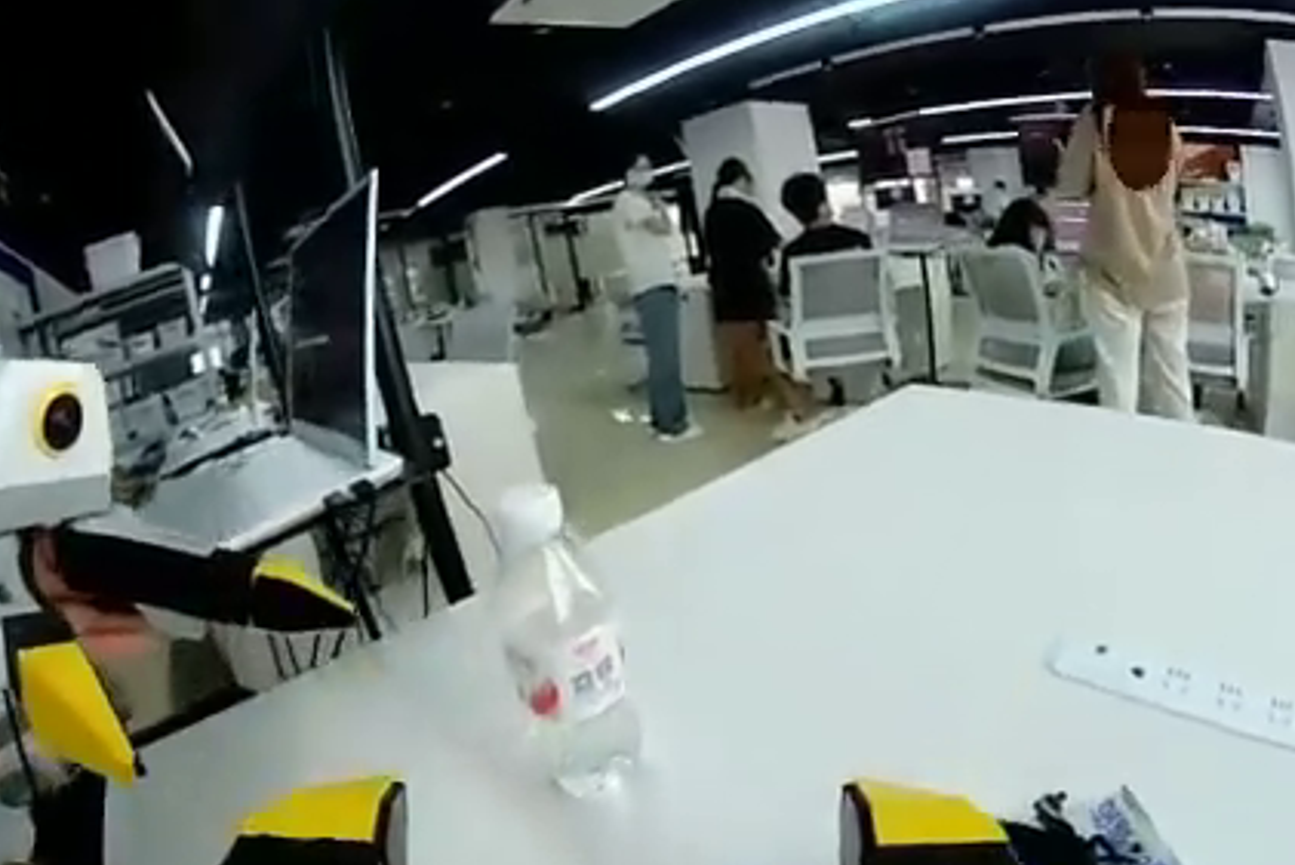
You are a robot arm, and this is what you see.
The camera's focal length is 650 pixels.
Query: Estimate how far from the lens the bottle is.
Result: About 11.5 inches.
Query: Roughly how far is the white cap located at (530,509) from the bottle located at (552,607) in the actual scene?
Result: About 1.8 inches.
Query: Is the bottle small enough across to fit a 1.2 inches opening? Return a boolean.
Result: False
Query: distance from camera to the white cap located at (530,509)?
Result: About 11.3 inches.
